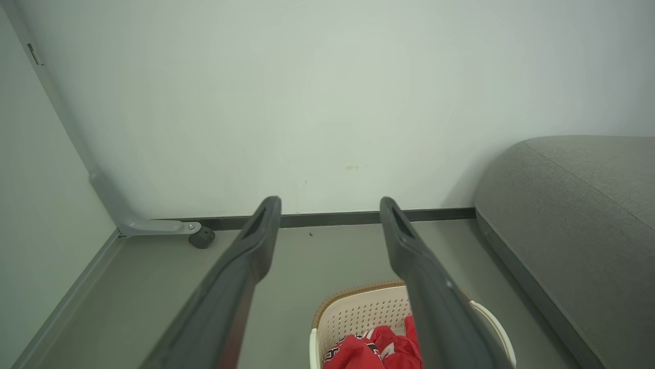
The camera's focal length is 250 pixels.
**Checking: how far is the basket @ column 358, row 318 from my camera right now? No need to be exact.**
484 millimeters

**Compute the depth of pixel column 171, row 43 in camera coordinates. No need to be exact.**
458 millimeters

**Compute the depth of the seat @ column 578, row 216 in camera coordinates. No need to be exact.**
441 millimeters

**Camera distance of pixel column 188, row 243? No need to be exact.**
696 millimeters

